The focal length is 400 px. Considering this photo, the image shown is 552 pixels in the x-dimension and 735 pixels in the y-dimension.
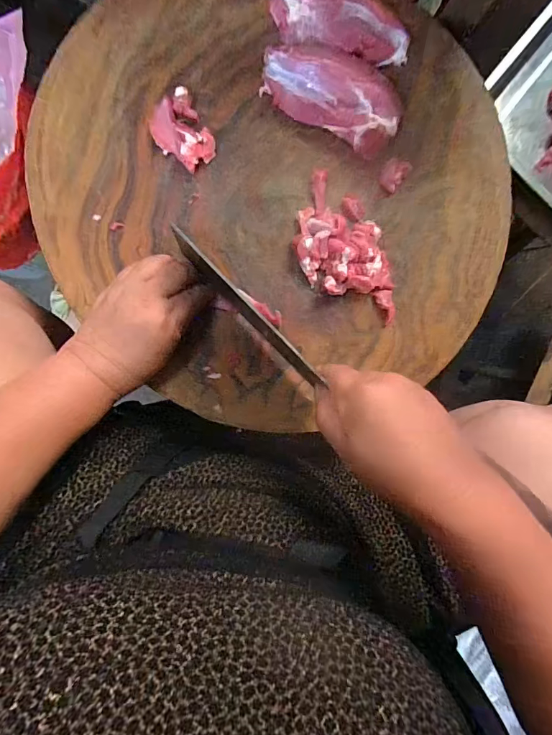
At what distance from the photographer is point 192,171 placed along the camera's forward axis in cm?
37.8

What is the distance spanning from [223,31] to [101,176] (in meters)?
0.187

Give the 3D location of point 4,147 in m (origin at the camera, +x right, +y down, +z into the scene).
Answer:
(-0.286, -0.232, 0.425)

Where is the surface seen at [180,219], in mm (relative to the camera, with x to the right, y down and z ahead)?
(-90, -140, 381)

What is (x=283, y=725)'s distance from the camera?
16.7cm

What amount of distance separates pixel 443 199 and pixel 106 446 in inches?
16.19

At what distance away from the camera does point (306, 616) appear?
0.206 metres

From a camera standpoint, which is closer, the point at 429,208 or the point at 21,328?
the point at 21,328

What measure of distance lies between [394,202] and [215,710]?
16.50 inches

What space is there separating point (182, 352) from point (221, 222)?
0.131m

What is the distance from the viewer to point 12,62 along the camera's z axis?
0.404m

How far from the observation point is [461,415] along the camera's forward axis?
1.529 feet

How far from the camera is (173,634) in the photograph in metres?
0.184

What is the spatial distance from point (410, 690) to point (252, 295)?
1.024ft

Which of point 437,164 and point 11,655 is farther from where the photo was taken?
point 437,164

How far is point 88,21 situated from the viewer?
36.2 cm

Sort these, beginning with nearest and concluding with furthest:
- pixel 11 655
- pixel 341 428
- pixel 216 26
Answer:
1. pixel 11 655
2. pixel 341 428
3. pixel 216 26

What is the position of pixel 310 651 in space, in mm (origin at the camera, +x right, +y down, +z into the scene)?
(16, 134, 191)

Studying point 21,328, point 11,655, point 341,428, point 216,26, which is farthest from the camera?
point 216,26

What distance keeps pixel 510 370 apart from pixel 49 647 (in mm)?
820

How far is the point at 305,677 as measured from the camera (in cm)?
18.2

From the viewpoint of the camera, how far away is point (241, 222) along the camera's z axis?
0.392m

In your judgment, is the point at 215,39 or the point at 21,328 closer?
the point at 21,328
